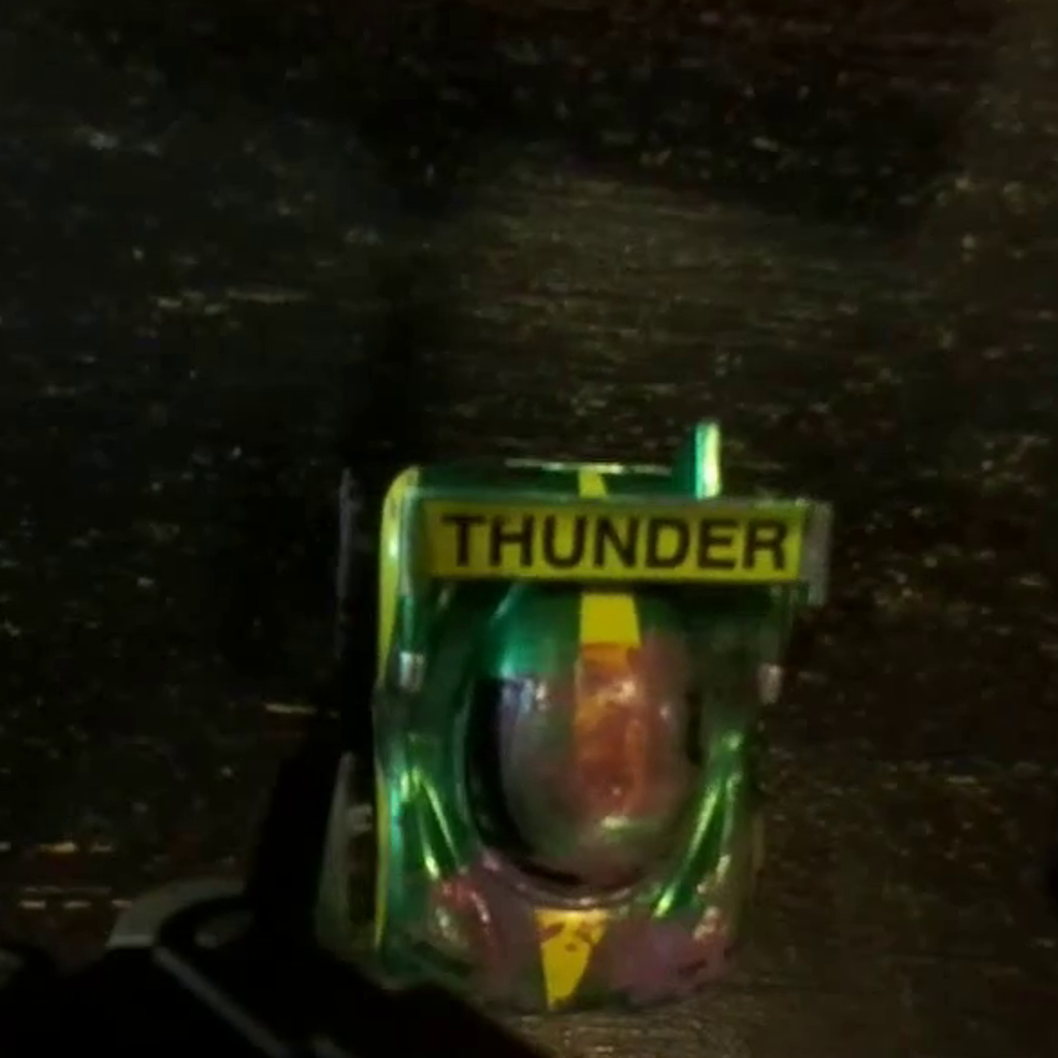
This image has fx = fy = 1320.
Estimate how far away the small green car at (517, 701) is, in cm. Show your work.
True size ≈ 5.0 cm
Opposite edges: (374, 679), (754, 738)
Apparent size = √((754 − 374)² + (738 − 679)²) = 385 px
Depth = focal length × true size / apparent size = 1320 × 5.0 / 385 = 17.1 cm
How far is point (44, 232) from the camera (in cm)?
19.2
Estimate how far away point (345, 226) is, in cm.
19.6
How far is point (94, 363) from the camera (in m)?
0.195
